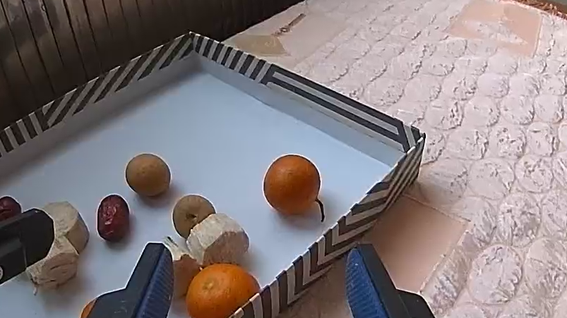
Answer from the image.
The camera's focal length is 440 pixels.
check: width of the tan round fruit near (149, 174) < 6 cm?
(1) No (2) Yes
-> 2
